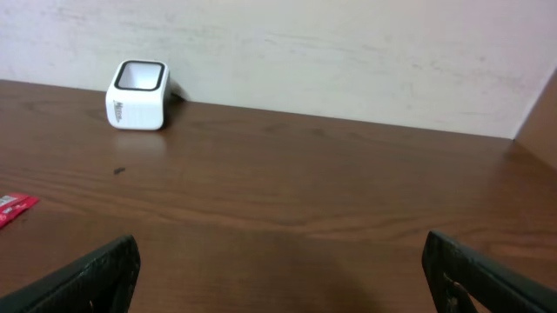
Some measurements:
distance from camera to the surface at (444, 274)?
The surface at (444, 274) is at a depth of 0.085 m.
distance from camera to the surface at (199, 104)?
The surface at (199, 104) is at a depth of 0.591 m.
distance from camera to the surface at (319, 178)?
The surface at (319, 178) is at a depth of 0.417 m.
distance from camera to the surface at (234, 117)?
The surface at (234, 117) is at a depth of 0.557 m.
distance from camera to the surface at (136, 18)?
The surface at (136, 18) is at a depth of 0.525 m.
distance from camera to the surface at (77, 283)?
The surface at (77, 283) is at a depth of 0.066 m.
